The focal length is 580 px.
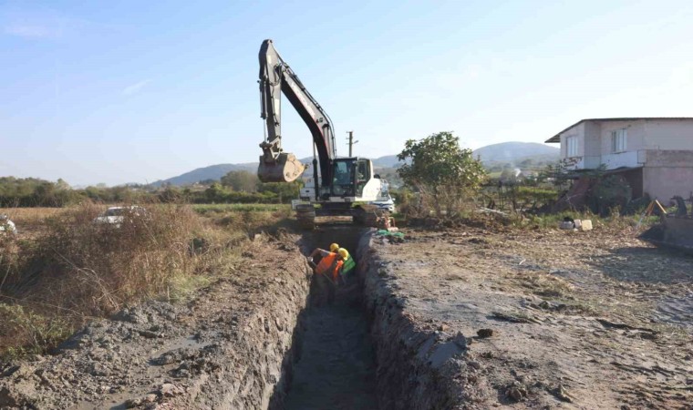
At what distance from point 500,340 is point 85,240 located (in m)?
7.58

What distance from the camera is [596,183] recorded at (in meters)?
24.7

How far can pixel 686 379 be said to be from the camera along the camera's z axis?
4.83 m

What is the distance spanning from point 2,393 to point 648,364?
5.34 meters

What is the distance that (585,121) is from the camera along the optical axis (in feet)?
94.3

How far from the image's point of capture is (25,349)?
5.68 meters

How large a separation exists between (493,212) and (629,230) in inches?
178

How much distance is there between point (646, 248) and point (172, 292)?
36.8 ft

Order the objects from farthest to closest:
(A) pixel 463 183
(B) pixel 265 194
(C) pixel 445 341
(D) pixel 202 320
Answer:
1. (B) pixel 265 194
2. (A) pixel 463 183
3. (D) pixel 202 320
4. (C) pixel 445 341

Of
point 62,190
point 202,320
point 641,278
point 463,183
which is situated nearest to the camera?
point 202,320

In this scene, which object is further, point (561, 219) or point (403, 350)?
point (561, 219)

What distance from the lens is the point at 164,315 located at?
6684 mm

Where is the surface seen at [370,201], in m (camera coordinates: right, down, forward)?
(0.73, -0.10, 17.34)

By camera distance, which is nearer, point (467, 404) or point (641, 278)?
point (467, 404)

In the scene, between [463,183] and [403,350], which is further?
[463,183]

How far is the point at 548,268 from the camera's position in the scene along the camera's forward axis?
35.6 ft

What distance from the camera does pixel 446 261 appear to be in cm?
1161

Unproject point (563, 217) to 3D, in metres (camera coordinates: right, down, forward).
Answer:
(7.69, 0.44, 20.48)

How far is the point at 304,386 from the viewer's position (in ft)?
25.6

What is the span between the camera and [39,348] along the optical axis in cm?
567

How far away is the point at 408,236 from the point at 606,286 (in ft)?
24.0

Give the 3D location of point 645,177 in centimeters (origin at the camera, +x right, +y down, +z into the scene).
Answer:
(1320, -123, 2552)

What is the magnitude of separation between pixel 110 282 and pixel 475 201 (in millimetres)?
14425
